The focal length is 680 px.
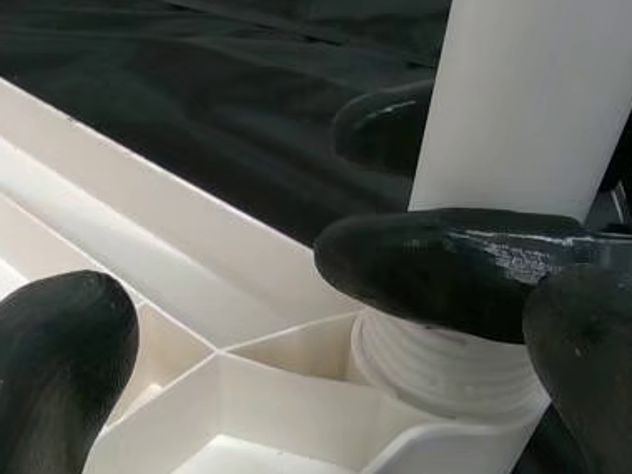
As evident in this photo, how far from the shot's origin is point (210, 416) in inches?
7.87

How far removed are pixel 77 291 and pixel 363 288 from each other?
0.259 feet

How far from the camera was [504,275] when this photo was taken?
0.464 ft

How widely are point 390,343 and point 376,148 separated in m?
0.058

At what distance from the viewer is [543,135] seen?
149 mm

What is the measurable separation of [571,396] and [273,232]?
159mm

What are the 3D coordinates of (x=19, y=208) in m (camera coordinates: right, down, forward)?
(-0.112, -0.011, 0.254)

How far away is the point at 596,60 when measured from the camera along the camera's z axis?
0.463ft

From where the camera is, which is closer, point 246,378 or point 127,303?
point 127,303

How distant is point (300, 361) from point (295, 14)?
38.9 centimetres

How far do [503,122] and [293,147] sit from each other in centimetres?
23.4

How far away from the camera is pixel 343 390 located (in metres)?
0.191

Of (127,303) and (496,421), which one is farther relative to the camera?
(496,421)

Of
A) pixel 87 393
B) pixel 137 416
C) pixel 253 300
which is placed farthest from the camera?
pixel 253 300

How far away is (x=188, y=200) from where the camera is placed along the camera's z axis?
26.3cm

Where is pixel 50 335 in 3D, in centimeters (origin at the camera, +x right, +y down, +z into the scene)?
(-3.0, 1.1, 7.6)

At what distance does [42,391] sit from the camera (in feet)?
0.223

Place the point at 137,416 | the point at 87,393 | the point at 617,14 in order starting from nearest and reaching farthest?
1. the point at 87,393
2. the point at 617,14
3. the point at 137,416

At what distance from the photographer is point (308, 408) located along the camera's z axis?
195mm

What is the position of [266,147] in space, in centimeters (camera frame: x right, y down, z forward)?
(-2.6, -4.9, 37.4)

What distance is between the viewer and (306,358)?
215 millimetres

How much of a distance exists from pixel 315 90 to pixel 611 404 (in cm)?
37.5

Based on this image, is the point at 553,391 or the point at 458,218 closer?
the point at 553,391
